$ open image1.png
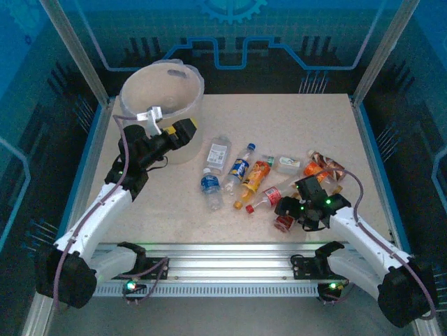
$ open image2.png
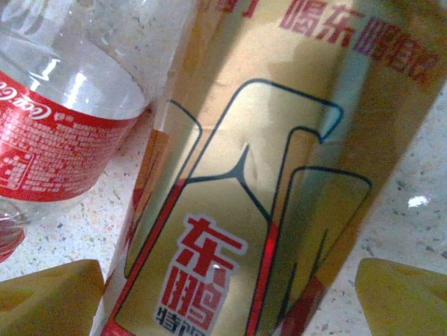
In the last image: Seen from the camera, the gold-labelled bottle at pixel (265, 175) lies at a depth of 2.3 in.
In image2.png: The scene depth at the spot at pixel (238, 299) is 2.6 in.
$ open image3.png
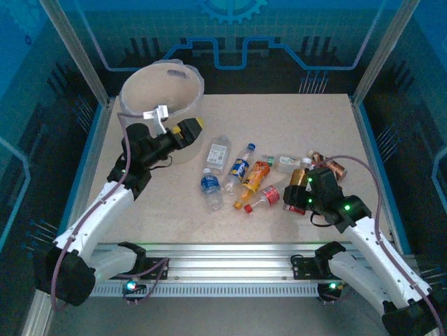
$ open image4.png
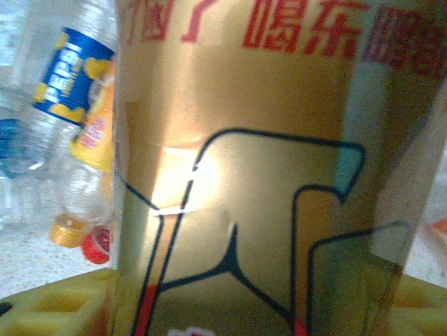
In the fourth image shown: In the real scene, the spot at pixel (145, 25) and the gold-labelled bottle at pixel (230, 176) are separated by 1.4 in, point to point.
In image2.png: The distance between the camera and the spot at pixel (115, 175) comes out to 5.8 in.
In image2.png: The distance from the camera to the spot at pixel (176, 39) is 4.7 in.
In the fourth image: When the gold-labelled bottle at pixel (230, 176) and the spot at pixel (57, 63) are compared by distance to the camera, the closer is the gold-labelled bottle at pixel (230, 176).
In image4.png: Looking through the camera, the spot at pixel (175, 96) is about 2.1 in away.
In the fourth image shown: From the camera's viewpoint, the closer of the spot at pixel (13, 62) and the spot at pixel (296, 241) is the spot at pixel (296, 241).
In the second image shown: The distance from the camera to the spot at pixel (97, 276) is 3.5 in.
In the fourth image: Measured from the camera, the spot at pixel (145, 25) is 2.2 in away.
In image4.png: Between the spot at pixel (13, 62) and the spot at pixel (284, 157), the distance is 12.9 in.
